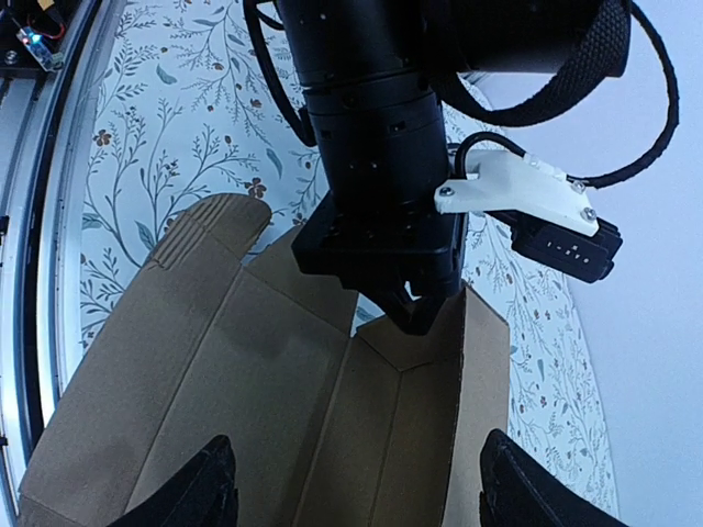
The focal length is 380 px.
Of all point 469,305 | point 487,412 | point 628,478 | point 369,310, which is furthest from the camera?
point 628,478

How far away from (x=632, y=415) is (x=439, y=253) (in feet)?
2.13

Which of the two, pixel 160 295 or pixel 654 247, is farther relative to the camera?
pixel 654 247

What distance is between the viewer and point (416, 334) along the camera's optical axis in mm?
224

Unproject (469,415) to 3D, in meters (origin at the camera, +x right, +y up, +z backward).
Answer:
(0.052, -0.069, -0.153)

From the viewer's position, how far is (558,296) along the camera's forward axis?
562mm

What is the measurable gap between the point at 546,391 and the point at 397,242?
0.42 metres

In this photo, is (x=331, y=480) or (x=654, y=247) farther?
(x=654, y=247)

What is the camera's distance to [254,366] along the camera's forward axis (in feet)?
0.67

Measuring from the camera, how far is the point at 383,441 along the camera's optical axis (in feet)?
0.73

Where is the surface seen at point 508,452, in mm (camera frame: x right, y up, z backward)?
(37, -46, -76)

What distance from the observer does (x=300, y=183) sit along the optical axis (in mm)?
320

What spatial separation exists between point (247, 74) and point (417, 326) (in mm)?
292

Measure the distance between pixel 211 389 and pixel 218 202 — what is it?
0.346 ft

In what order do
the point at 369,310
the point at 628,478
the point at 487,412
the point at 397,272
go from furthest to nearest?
the point at 628,478
the point at 369,310
the point at 487,412
the point at 397,272

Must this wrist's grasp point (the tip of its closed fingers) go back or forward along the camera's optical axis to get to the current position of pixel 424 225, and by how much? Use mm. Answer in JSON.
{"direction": "forward", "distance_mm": 50}

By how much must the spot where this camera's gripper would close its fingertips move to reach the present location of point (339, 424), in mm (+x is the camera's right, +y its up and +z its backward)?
(-9, -51, -129)

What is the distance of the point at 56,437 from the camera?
11.4cm

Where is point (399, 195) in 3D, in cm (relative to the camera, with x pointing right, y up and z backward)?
(1.9, 2.6, -14.9)

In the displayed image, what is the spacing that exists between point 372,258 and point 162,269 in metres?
0.11

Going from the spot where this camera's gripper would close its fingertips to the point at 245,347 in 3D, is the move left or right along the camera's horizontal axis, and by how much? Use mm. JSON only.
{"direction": "left", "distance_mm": 62}

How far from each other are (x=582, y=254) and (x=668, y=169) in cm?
55.3

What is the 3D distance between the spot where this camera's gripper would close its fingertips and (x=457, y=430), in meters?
0.07

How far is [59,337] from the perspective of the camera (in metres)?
0.17

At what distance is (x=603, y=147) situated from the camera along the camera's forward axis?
0.55 m

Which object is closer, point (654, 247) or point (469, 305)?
point (469, 305)

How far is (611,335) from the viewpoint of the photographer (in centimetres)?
54.6
